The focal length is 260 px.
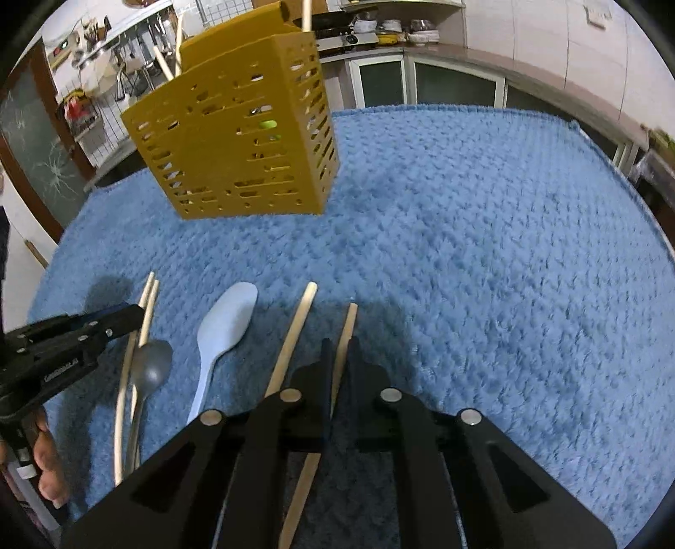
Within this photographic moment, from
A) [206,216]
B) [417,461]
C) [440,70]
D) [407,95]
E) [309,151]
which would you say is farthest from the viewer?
[407,95]

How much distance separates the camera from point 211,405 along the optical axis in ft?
0.387

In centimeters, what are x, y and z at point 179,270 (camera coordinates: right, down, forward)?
(-12.7, -0.6, 18.0)

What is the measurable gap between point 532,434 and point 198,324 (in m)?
0.201

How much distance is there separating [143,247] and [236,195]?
0.424 feet

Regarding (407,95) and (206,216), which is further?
(407,95)

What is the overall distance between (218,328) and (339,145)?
0.214 meters

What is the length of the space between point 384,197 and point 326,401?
0.154 meters

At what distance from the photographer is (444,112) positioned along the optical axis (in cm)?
27.7

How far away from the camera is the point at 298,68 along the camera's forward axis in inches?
4.60

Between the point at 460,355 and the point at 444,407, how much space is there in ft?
0.088

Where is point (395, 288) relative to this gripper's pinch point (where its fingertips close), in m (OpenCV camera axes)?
(0.031, -0.030, 0.012)

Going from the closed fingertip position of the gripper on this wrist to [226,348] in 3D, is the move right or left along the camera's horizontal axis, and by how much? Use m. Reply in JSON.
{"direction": "left", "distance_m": 0.062}

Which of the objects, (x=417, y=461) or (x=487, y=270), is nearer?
(x=417, y=461)

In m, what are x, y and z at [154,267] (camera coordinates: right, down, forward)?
(-0.163, -0.009, 0.189)

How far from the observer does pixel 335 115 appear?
11.81 inches

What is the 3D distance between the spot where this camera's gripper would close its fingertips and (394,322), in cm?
3.1

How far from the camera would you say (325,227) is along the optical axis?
177 millimetres

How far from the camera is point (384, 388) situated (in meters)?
0.084

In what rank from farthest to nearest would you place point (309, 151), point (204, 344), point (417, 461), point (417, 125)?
point (417, 125)
point (309, 151)
point (204, 344)
point (417, 461)

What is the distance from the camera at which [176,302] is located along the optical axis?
6.37 inches

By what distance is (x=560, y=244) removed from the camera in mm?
137

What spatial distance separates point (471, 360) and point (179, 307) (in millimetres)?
185

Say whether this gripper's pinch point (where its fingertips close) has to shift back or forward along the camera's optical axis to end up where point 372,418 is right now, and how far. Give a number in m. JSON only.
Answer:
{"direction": "back", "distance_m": 0.058}

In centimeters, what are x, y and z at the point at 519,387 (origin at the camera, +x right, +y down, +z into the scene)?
(9.0, 5.4, 9.7)

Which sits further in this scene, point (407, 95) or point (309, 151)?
point (407, 95)

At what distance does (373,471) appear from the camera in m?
0.090
